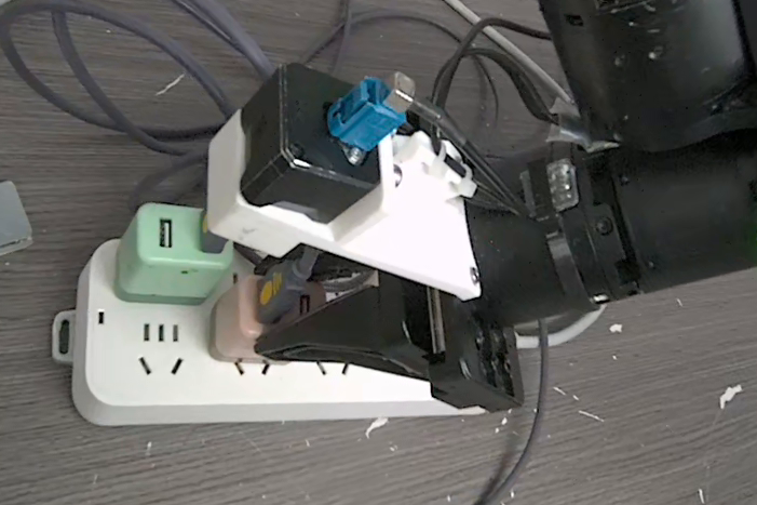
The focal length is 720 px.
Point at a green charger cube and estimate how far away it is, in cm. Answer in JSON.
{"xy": [172, 255], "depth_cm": 29.6}
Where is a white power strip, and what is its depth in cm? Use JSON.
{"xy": [150, 377], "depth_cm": 31.3}
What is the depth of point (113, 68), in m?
0.40
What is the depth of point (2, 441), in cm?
29.7
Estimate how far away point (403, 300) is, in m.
0.24
